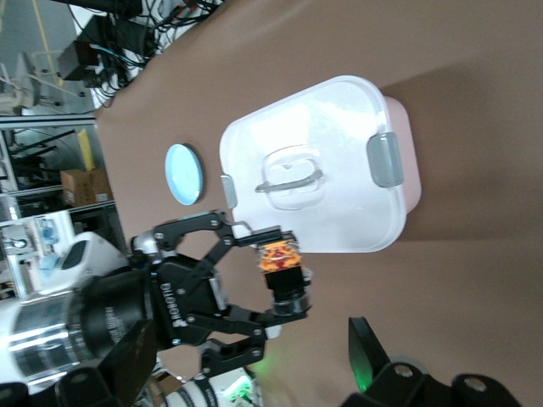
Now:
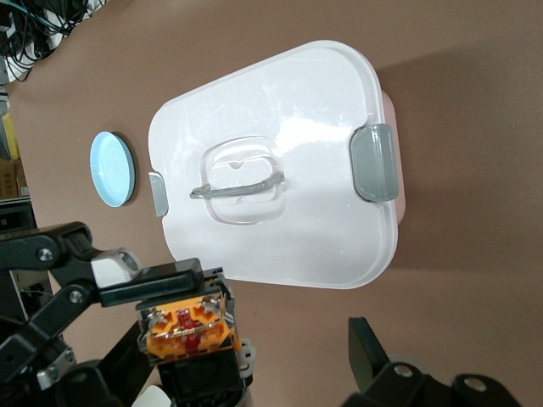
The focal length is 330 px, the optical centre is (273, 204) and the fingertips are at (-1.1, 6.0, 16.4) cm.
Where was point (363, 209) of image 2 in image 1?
[379, 192]
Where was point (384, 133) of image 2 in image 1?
[391, 139]
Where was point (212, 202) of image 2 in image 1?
[271, 194]
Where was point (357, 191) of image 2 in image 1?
[374, 180]
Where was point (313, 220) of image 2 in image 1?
[344, 203]
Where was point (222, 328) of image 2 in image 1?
[295, 257]
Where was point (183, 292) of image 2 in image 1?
[275, 239]
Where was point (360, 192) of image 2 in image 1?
[376, 181]
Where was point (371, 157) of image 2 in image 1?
[382, 156]
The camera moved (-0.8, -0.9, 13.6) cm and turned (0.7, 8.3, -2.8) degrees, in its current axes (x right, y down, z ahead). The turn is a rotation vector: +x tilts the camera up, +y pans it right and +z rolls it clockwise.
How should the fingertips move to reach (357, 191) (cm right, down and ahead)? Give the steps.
Match in image 1: (374, 180)
Lens distortion: small
Corrected for the turn = (374, 180) rotated by (-0.7, -8.3, 2.8) degrees = (324, 188)
Shift in x = 324 - 357 = -33 px
Pixels from centre = 324 - 273 = 51 px
Depth = (focal length * move right - pixels from centre * move ahead) / shift = (330 * (-0.8) - 51 * 13.6) / (-33) = (-264 - 693.6) / (-33) = -957.6 / (-33) = 29.0 cm
Right of the camera = (x - centre x) * depth / focal length = (357 - 273) * 29.0 / 330 = 7.4 cm
Down from the camera = (y - centre y) * depth / focal length = (191 - 204) * 29.0 / 330 = -1.1 cm
Offset = (right, down, depth) - fingertips = (7.4, -1.1, 29.0) - (-1.1, 6.0, 16.4) = (8.5, -7.1, 12.6) cm
Is that point where the fingertips would close? no
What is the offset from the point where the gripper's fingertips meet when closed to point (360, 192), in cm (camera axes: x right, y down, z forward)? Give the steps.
Match in image 1: (376, 181)
Lens distortion: small
Corrected for the turn = (376, 181) rotated by (-0.7, -8.3, 2.8) degrees = (326, 189)
Shift in x = 326 - 360 = -34 px
Pixels from centre = 326 - 273 = 53 px
Depth = (focal length * move right - pixels from centre * move ahead) / shift = (330 * (-0.8) - 53 * 13.6) / (-34) = (-264 - 720.8) / (-34) = -984.8 / (-34) = 29.0 cm
Right of the camera = (x - centre x) * depth / focal length = (360 - 273) * 29.0 / 330 = 7.6 cm
Down from the camera = (y - centre y) * depth / focal length = (192 - 204) * 29.0 / 330 = -1.1 cm
Offset = (right, down, depth) - fingertips = (7.6, -1.1, 29.0) - (-1.1, 6.0, 16.4) = (8.7, -7.1, 12.6) cm
Is that point where the fingertips would close? no
